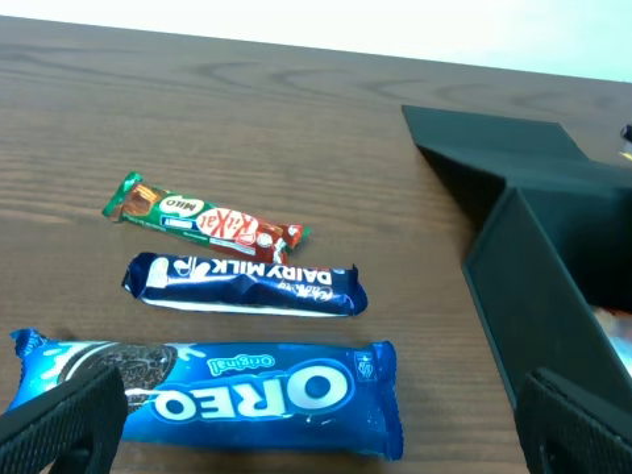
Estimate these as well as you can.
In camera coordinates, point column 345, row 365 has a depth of 20.0 centimetres.
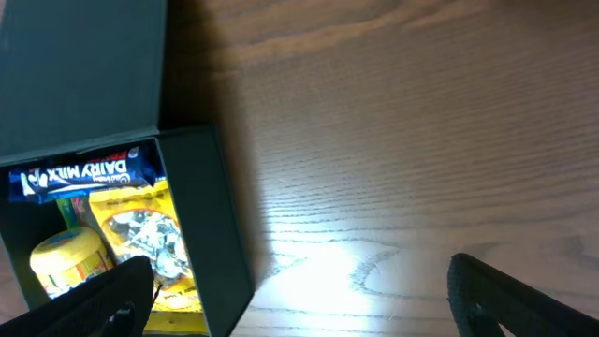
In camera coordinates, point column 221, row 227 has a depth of 27.3 centimetres.
